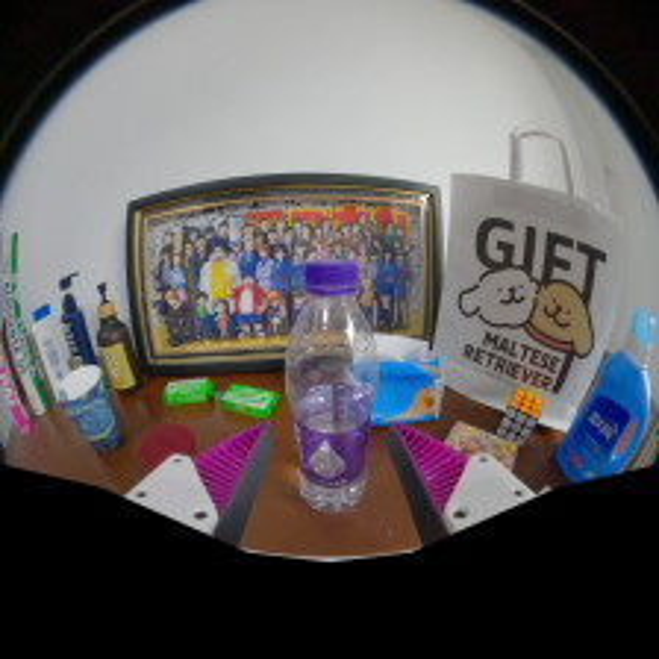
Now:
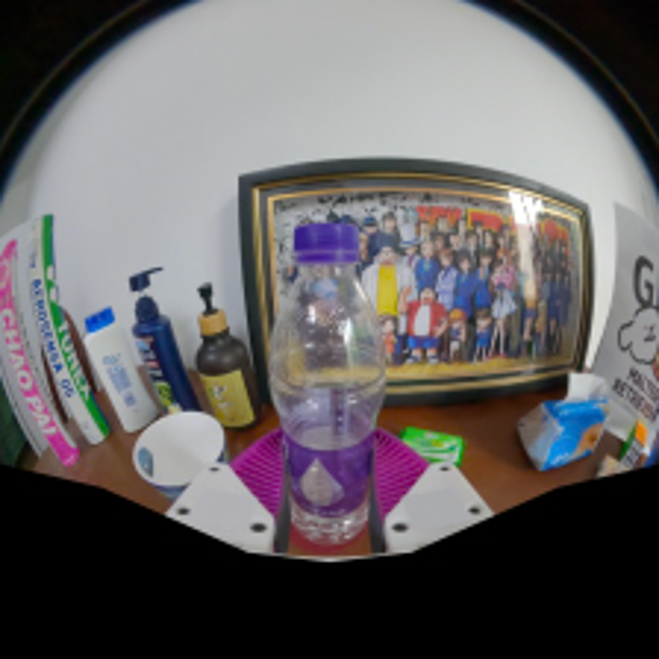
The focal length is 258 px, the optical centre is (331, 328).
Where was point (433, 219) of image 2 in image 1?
[257, 221]
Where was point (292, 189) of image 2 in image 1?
[161, 210]
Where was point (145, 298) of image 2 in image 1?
[68, 295]
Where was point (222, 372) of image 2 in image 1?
[110, 344]
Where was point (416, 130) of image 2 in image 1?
[261, 149]
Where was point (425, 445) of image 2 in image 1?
[241, 397]
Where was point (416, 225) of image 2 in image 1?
[242, 228]
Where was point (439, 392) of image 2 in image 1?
[268, 360]
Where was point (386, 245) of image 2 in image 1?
[218, 246]
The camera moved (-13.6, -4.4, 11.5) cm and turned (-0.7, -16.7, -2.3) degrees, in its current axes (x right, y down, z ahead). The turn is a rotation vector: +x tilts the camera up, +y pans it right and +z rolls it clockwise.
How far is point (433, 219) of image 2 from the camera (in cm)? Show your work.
Match in image 1: (257, 221)
Lens distortion: too large to triangulate
Depth by eye: about 30.3 cm
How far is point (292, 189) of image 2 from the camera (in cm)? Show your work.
Match in image 1: (161, 210)
Lens distortion: too large to triangulate
Depth by eye: about 30.6 cm
